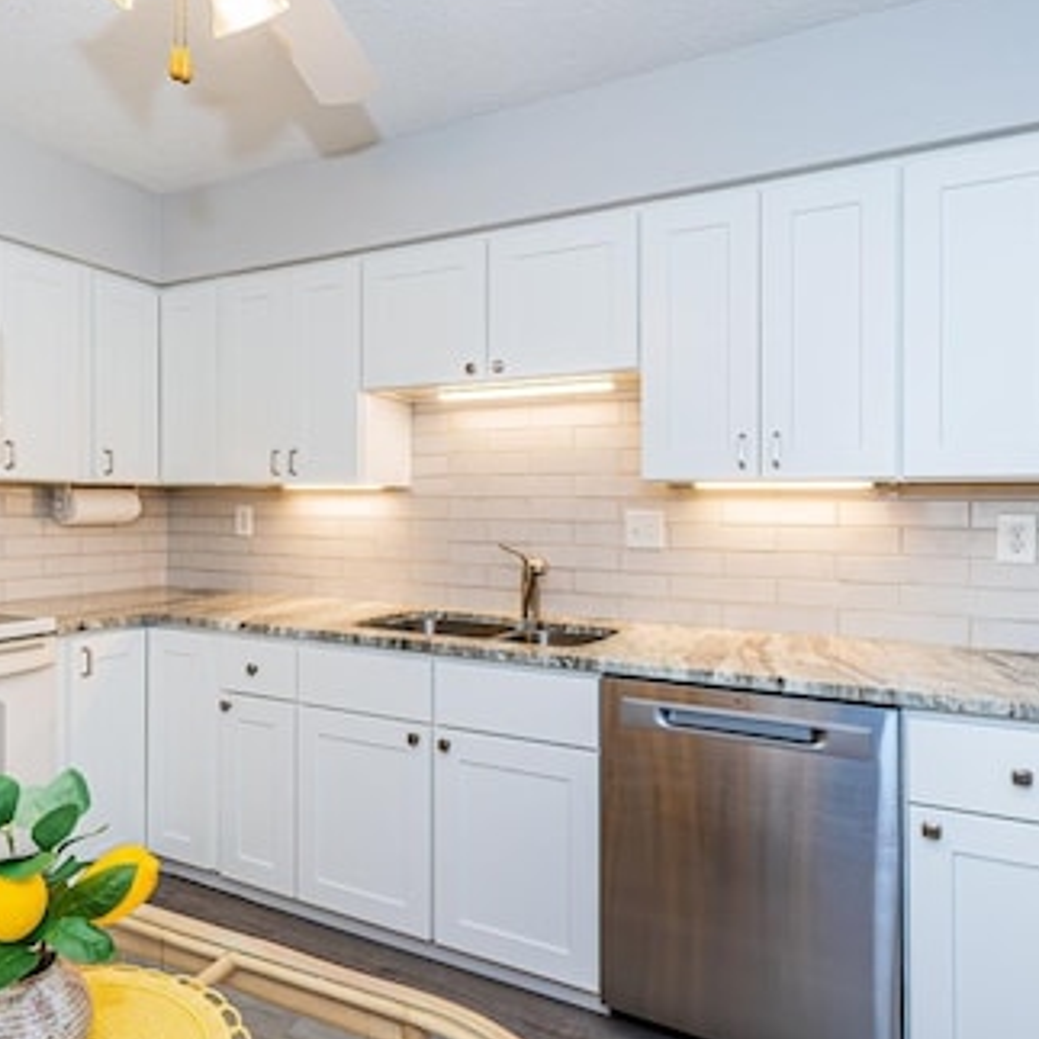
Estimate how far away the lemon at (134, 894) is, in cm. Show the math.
Edges: (98, 918), (159, 875)
True size ≈ 7.8 cm
Size in pixels = √((159 - 98)² + (918 - 875)²) = 75 px
Focal length ≈ 890 px
Distance = focal length · true size / size in pixels = 890 · 7.8 / 75 = 92.6 cm
